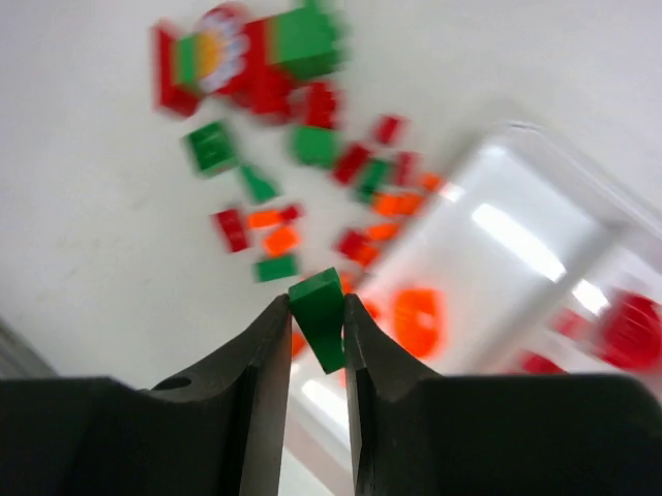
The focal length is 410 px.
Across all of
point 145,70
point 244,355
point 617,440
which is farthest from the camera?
point 145,70

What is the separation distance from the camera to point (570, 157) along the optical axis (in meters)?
0.282

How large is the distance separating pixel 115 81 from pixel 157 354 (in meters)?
0.229

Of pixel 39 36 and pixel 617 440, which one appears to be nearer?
pixel 617 440

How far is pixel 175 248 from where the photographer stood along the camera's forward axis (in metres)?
0.329

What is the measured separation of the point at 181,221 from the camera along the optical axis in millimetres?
328

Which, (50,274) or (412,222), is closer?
(412,222)

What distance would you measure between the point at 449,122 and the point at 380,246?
0.103 meters

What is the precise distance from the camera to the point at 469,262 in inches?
11.41

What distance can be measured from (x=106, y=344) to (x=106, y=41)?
0.828 feet

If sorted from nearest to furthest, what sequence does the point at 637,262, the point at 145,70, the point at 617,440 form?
the point at 617,440, the point at 637,262, the point at 145,70

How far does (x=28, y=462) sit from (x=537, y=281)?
0.987 ft

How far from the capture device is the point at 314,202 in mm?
311

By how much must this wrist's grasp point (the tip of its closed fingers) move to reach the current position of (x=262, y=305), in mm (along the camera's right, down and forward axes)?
(-50, 23, 169)

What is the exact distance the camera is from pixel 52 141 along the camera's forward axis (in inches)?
13.56

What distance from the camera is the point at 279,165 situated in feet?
1.032

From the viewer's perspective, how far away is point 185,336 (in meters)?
0.329

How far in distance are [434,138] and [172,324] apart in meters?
0.251

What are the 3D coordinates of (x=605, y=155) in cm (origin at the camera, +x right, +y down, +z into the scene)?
(18.8, -6.6, 27.9)

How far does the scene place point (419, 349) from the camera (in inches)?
11.44

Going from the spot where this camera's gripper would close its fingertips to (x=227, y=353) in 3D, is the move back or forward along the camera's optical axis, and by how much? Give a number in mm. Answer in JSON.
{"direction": "back", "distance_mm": 61}

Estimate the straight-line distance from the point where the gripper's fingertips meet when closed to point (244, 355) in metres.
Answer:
0.061

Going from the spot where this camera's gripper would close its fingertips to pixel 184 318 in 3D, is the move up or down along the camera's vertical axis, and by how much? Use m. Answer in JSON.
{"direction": "down", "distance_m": 0.035}

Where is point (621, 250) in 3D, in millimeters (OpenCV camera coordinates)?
(194, 0, 273)

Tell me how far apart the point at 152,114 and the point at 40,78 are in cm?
11.0

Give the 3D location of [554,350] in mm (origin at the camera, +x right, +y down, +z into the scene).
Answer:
(153, 69, 280)

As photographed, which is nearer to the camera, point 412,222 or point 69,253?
point 412,222
